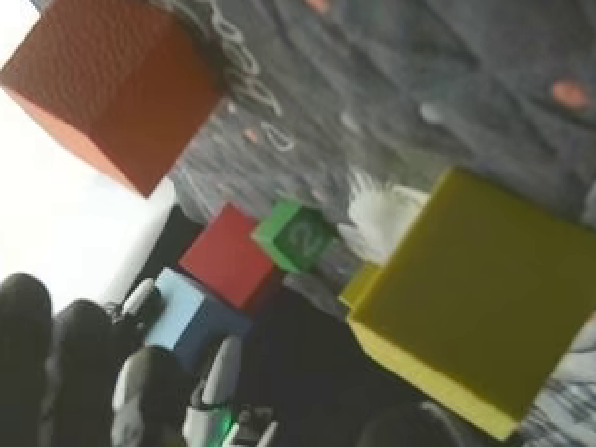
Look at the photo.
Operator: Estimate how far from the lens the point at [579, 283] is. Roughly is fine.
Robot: It's about 7 in away.
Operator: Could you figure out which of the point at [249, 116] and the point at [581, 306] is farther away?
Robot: The point at [249, 116], I'd say.
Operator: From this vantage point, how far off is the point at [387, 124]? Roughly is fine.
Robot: I'd say 7 in.
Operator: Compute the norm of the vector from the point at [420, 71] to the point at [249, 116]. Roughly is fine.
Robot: Best guess: 4 in.
